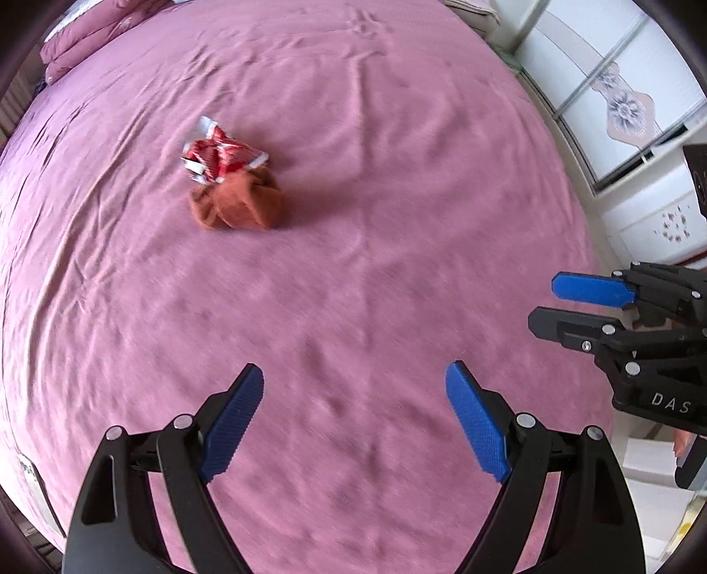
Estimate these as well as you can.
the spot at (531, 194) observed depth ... 0.264 m
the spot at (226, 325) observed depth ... 0.197 m
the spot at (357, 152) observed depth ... 0.238 m
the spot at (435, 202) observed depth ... 0.238 m
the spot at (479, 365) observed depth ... 0.212 m
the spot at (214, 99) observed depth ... 0.239 m
